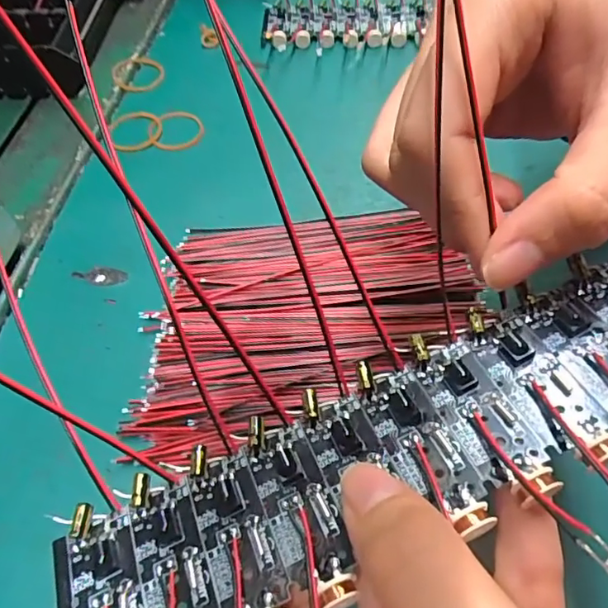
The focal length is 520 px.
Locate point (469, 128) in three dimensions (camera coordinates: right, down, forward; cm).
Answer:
(3.9, -4.1, 12.2)

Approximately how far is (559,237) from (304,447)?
0.255ft

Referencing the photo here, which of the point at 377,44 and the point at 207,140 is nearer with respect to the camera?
the point at 207,140

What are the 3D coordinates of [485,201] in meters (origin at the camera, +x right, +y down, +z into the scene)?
(0.044, -0.025, 0.126)

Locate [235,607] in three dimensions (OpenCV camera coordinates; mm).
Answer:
(-15, 64, 109)

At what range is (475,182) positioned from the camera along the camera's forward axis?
12.5 centimetres

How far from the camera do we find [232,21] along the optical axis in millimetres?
364

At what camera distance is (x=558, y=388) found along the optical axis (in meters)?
0.121

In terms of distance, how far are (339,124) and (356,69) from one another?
57mm

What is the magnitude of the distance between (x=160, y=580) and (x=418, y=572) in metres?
0.062

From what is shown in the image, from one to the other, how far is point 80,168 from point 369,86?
0.179 meters

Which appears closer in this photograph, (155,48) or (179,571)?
(179,571)

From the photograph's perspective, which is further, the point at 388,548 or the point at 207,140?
the point at 207,140

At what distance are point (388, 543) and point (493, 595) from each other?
0.018 m

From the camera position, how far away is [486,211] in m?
0.126

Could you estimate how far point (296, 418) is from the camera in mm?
133

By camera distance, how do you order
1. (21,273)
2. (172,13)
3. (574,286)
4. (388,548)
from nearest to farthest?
1. (388,548)
2. (574,286)
3. (21,273)
4. (172,13)

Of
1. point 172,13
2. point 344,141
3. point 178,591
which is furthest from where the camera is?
point 172,13

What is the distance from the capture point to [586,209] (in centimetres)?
11.5

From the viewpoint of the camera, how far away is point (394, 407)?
0.128 metres

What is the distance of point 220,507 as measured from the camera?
0.123m

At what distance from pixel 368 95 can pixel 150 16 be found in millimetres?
174

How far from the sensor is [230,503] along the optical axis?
123 millimetres
